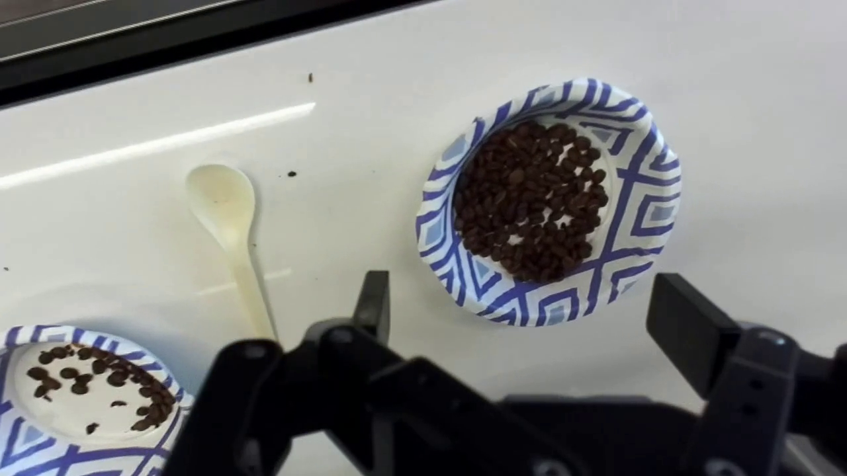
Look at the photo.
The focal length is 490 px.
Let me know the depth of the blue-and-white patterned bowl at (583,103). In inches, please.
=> 9.8 inches
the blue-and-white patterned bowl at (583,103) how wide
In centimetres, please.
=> 14.2 centimetres
